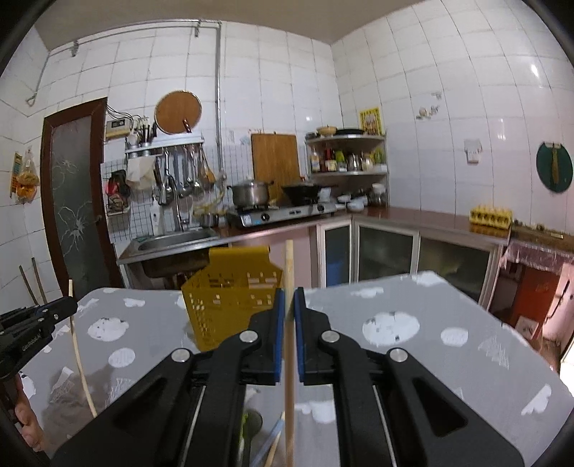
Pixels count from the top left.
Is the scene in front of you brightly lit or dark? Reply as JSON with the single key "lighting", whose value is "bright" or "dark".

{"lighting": "bright"}

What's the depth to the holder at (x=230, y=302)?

roughly 29.9 centimetres

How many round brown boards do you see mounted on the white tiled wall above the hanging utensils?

Just one

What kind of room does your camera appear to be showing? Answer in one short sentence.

It appears to be a kitchen.

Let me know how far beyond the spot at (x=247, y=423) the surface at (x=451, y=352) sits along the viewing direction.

roughly 5.9 centimetres

